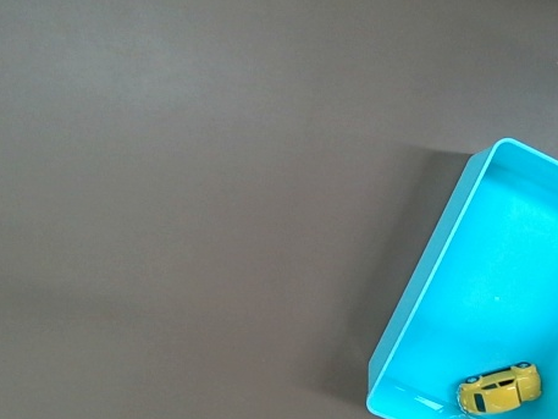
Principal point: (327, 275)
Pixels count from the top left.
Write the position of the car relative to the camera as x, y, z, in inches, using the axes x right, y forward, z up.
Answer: (8.6, 23.4, -5.7)
